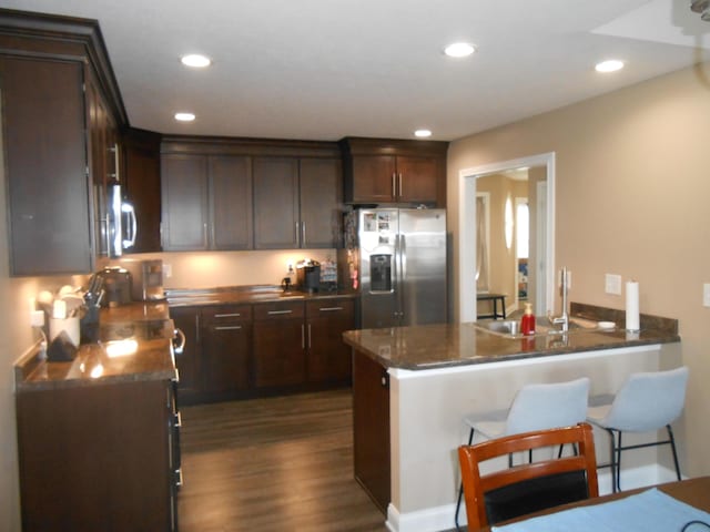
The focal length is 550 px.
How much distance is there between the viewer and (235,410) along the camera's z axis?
4676 mm

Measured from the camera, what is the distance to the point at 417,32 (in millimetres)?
2424

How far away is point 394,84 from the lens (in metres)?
3.25

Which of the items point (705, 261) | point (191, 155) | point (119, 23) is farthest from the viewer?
point (191, 155)

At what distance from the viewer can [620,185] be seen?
11.4ft

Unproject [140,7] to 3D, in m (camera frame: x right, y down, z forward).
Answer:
(-0.83, -1.00, 2.12)

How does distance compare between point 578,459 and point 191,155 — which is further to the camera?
point 191,155

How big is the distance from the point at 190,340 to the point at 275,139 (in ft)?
6.48

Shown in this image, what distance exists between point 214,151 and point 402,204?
5.99ft

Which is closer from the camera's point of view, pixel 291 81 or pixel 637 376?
pixel 637 376

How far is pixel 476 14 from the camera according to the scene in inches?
88.4

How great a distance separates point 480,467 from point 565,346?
2.53 feet

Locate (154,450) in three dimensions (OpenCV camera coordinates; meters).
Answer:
(-0.88, 0.81, 2.42)

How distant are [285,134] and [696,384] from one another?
3.58 m

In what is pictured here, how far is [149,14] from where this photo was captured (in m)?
2.20

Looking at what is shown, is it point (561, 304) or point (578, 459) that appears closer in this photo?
point (578, 459)

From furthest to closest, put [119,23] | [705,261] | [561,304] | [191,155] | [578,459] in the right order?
[191,155] → [561,304] → [705,261] → [119,23] → [578,459]

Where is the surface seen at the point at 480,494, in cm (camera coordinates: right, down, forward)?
(33, 60, 144)

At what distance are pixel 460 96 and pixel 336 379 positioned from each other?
283 cm

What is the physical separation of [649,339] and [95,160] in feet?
10.0

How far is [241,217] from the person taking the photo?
16.9 ft

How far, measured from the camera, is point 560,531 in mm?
1311

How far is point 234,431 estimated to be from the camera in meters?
4.18
